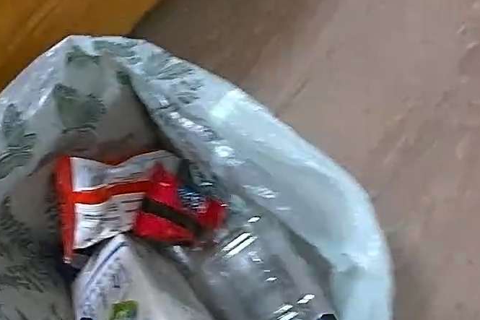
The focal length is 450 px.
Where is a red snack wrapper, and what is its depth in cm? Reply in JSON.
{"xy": [174, 213], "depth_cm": 38.5}
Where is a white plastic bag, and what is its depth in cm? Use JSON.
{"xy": [105, 99], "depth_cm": 30.6}
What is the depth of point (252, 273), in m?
0.370
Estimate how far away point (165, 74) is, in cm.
24.7
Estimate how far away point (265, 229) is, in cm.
36.6
